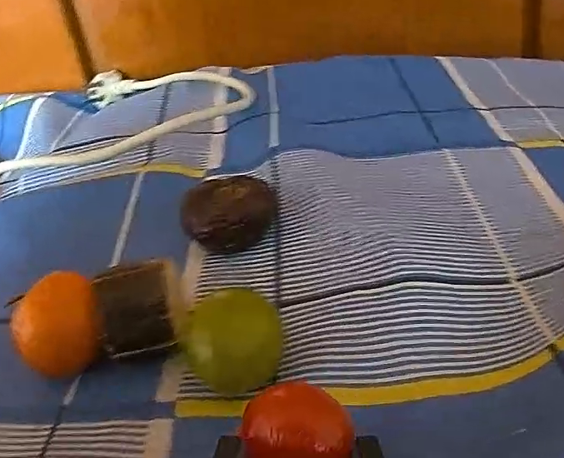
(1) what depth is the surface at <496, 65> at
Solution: Estimated at 36.3 cm.
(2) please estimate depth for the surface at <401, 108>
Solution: It's 31.2 cm away.
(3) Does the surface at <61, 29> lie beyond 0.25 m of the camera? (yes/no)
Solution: Yes
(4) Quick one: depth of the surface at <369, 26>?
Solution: Looks like 39.9 cm.
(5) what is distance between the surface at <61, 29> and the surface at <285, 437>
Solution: I get 40.9 cm.
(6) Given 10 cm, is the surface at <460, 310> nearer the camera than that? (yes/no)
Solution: No
